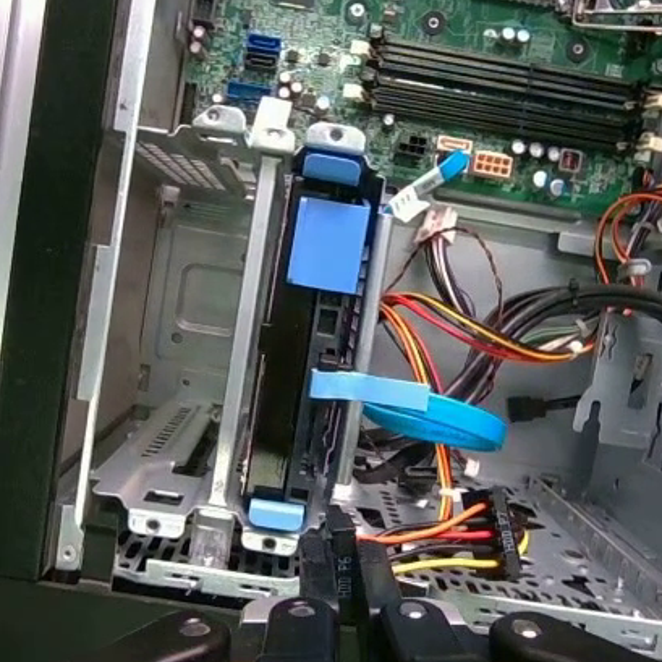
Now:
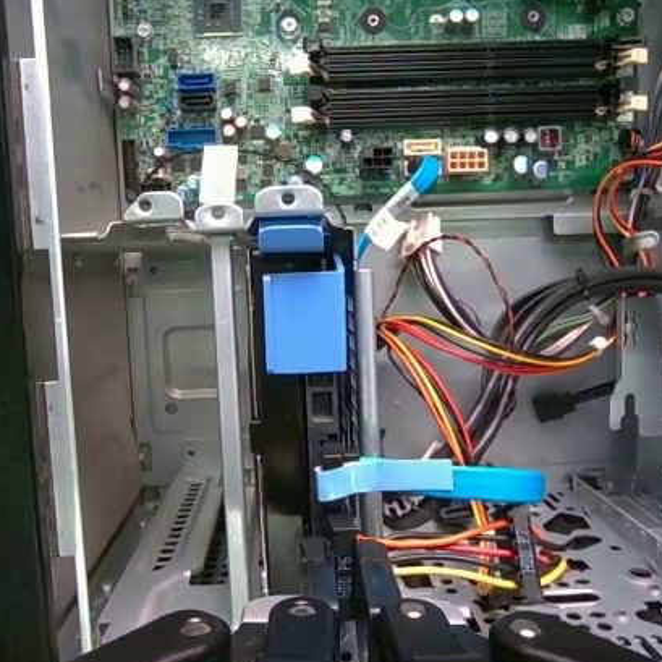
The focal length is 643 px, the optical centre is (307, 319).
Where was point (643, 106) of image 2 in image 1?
[660, 147]
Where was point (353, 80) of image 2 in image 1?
[405, 71]
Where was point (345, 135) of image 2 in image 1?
[387, 119]
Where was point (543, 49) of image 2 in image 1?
[580, 79]
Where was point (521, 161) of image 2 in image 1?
[541, 175]
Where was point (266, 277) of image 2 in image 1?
[303, 199]
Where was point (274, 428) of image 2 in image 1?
[281, 334]
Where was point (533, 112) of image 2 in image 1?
[560, 134]
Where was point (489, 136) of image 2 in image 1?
[516, 147]
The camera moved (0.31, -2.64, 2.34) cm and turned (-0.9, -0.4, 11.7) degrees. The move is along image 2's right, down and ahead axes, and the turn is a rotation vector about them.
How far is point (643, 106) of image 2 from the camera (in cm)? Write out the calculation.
In image 1: (660, 147)
Lens distortion: small
Corrected for the turn = (660, 147) rotated by (0.9, 0.4, -11.7) degrees = (624, 66)
Disparity in y = 66 − 106 = -40 px
Pixels from centre = 66 − 319 = -253 px
Depth = (focal length × move down − pixels from centre × move ahead) ÷ disparity = (643 × (-2.64) − (-253) × 2.34) ÷ (-40) = (-1697.52 − (-592.02)) ÷ (-40) = -1105.5 ÷ (-40) = 27.6 cm
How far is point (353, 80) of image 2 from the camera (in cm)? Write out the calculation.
In image 1: (405, 71)
Lens distortion: small
Corrected for the turn = (405, 71) rotated by (0.9, 0.4, -11.7) degrees = (356, 44)
Disparity in y = 44 − 80 = -36 px
Pixels from centre = 44 − 319 = -275 px
Depth = (focal length × move down − pixels from centre × move ahead) ÷ disparity = (643 × (-2.64) − (-275) × 2.34) ÷ (-36) = (-1697.52 − (-643.5)) ÷ (-36) = -1054.02 ÷ (-36) = 29.3 cm
